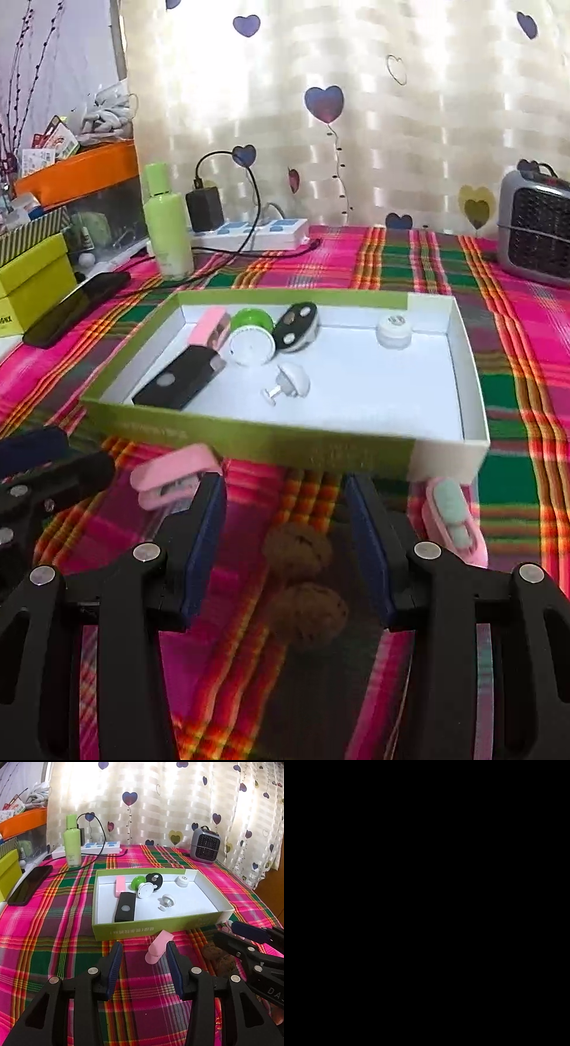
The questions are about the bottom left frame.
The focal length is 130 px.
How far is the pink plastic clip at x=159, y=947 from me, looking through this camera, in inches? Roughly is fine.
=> 6 in
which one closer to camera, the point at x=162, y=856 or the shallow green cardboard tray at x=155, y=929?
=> the shallow green cardboard tray at x=155, y=929
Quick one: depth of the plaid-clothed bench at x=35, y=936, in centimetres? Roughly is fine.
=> 16 cm
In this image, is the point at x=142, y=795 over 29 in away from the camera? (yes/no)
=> no
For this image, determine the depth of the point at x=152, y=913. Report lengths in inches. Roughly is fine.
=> 9 in
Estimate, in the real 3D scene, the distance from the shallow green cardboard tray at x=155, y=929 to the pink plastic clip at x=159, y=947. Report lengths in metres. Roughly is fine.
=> 0.03 m
